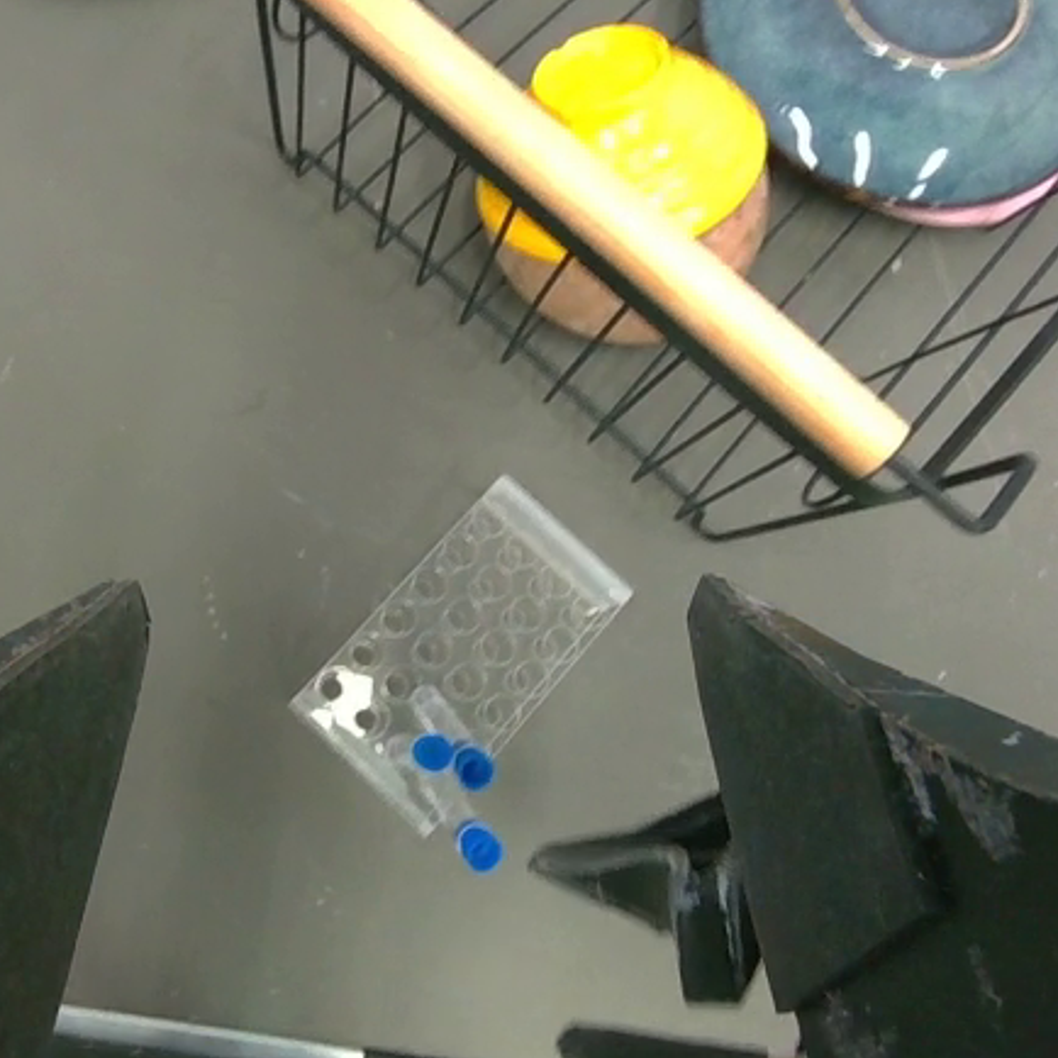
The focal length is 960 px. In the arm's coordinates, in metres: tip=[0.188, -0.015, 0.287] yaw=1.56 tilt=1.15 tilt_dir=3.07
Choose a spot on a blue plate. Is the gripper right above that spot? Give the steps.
Blue plate: pixel (922, 54)
Going straight down, the gripper lands at: (334, 695)
Offset right in the picture ≈ 0.269 m
Offset up in the picture ≈ 0.295 m
Picture right, in the arm's axes = (cos(yaw), sin(yaw)) = (cos(1.56), sin(1.56)) = (0.011, 1.000)
Picture up, in the arm's axes = (-sin(yaw), cos(yaw)) = (-1.000, 0.011)
Move = offset right × picture right + offset up × picture up = 0.269 × (0.011, 1.000) + 0.295 × (-1.000, 0.011) = (-0.292, 0.272) m
Target = tip + move = (0.188, -0.015) + (-0.292, 0.272) = (-0.104, 0.257) m
Distance to move = √((-0.292)² + 0.272²) = 0.399 m
Lined up (within 0.02 m)? 0.399 ≥ 0.02, so no
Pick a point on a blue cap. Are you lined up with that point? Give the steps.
Blue cap: pixel (479, 844)
Going straight down, the gripper lands at: (334, 695)
Offset right in the picture ≈ 0.048 m
Offset up in the picture ≈ -0.053 m
Picture right, in the arm's axes = (cos(yaw), sin(yaw)) = (cos(1.56), sin(1.56)) = (0.011, 1.000)
Picture up, in the arm's axes = (-sin(yaw), cos(yaw)) = (-1.000, 0.011)
Move = offset right × picture right + offset up × picture up = 0.048 × (0.011, 1.000) + (-0.053) × (-1.000, 0.011) = (0.054, 0.047) m
Target = tip + move = (0.188, -0.015) + (0.054, 0.047) = (0.242, 0.032) m
Distance to move = √(0.054² + 0.047²) = 0.072 m
Lined up (within 0.02 m)? 0.072 ≥ 0.02, so no
